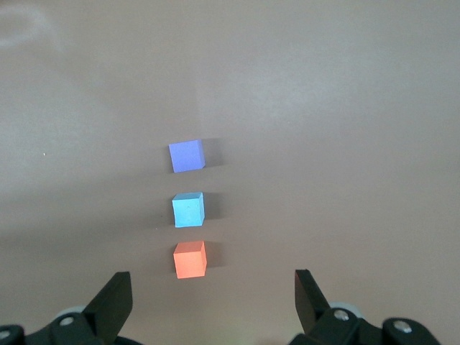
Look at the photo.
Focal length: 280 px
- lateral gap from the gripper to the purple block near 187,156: left 7.7 centimeters
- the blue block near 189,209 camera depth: 58.6 centimeters
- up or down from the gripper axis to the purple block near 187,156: up
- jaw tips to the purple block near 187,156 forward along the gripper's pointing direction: 41.9 centimeters
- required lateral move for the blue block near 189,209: left
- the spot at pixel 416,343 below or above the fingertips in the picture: below
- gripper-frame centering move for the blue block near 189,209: left 7.4 centimeters, then down 6.4 centimeters
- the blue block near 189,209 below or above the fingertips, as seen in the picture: above
